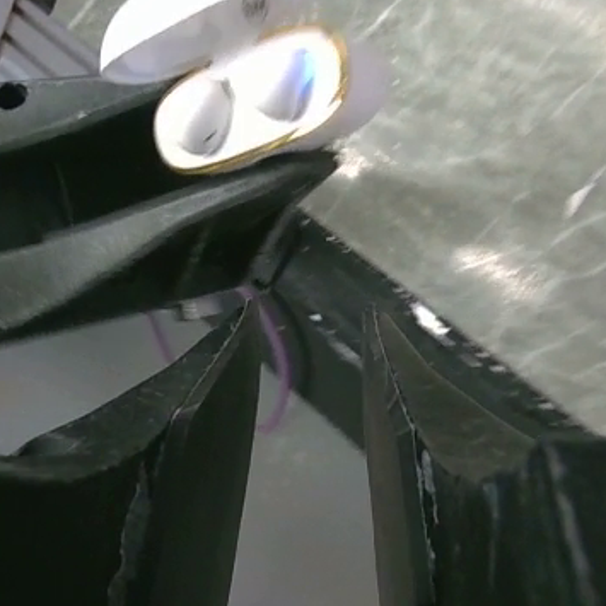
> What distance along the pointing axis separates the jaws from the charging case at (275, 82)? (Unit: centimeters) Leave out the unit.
3.6
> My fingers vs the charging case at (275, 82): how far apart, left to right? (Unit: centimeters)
0.7 left
